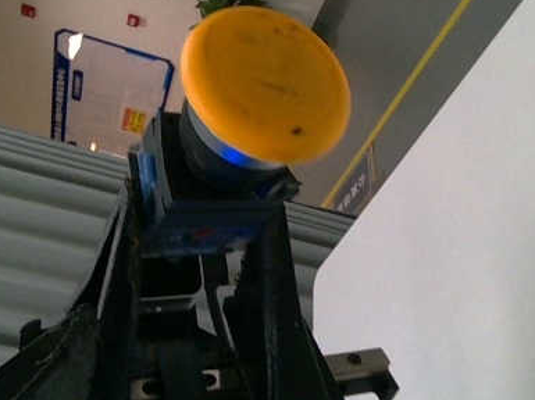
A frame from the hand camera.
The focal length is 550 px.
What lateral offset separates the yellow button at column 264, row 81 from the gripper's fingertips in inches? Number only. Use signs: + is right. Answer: -0.4
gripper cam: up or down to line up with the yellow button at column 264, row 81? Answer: up
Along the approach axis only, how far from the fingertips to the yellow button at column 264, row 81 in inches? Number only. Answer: 1.2
